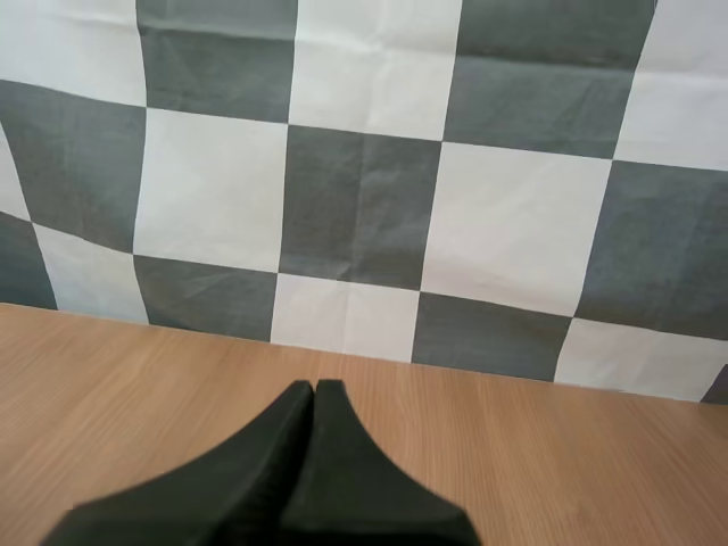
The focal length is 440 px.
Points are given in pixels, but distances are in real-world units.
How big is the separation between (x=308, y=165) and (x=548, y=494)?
371mm

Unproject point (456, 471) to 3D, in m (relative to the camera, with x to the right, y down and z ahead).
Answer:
(0.073, 0.158, 0.357)

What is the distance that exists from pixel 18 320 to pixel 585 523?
0.583m

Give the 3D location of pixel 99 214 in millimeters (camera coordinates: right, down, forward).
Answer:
(-301, -71, 492)

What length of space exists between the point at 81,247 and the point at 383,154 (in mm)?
370

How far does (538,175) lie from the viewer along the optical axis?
0.425 m

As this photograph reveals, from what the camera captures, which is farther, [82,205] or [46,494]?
[82,205]

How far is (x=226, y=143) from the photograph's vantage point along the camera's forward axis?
46.2 centimetres

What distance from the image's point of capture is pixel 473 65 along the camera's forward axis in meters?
0.411

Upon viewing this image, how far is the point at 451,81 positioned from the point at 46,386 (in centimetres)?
46.5

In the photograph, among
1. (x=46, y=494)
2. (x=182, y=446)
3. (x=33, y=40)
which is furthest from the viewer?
(x=33, y=40)

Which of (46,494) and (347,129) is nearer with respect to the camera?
(46,494)

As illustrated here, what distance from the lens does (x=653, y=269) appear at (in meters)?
0.426

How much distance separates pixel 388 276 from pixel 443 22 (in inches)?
9.91

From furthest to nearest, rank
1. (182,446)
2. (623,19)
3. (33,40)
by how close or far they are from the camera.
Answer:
(33,40) → (623,19) → (182,446)

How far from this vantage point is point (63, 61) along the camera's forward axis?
17.81 inches

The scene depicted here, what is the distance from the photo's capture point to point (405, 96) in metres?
0.429

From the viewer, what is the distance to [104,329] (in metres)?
0.484

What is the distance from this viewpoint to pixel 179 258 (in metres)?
0.494

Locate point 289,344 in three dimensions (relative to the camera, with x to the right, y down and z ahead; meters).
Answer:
(-0.088, 0.076, 0.502)

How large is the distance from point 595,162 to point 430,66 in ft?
0.591

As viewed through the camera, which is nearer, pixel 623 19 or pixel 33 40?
pixel 623 19

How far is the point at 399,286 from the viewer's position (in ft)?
1.575
